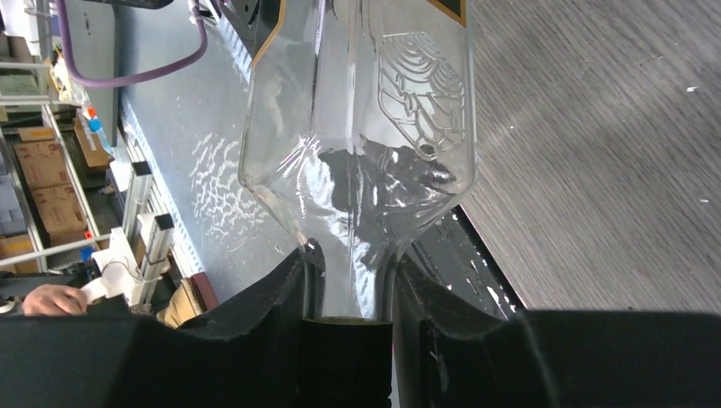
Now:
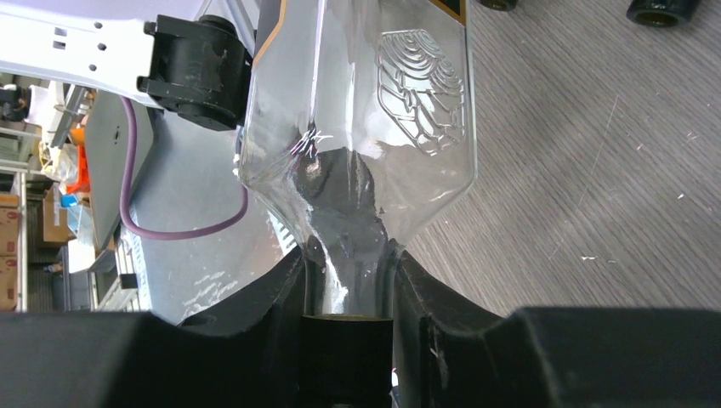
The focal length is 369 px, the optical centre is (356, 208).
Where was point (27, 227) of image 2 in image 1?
[70, 156]
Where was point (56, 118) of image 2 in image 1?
[32, 24]
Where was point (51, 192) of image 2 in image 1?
[78, 119]
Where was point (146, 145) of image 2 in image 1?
[111, 22]
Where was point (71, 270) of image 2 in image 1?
[121, 189]
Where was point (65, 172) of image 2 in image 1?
[81, 95]
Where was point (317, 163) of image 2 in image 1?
moved
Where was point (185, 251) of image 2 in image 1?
[177, 124]
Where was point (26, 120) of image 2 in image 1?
[4, 32]
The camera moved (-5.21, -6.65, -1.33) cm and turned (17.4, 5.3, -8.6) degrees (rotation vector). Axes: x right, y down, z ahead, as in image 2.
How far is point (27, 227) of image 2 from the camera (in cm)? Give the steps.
Same point in image 1: (70, 156)
Lens distortion: small
With the camera's turn undone = (70, 156) rotated by (-17.4, -5.3, 8.6) degrees = (19, 221)
Parallax in x = 19 - 27 = -8 px, too small to triangulate
Depth by eye ~ 328.2 cm
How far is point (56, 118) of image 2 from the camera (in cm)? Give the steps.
Same point in image 1: (32, 24)
Lens distortion: small
With the camera's turn undone = (32, 24) rotated by (-17.4, -5.3, 8.6) degrees = (33, 94)
Parallax in y = 94 - 118 = -24 px
Pixels from centre = 94 - 208 = -114 px
Depth = (focal length * move down - pixels from centre * move ahead) / parallax = (369 * (-6.65) - (-114) * (-1.33)) / (-24) = (-2453.85 - 151.62) / (-24) = -2605.47 / (-24) = 108.6 cm
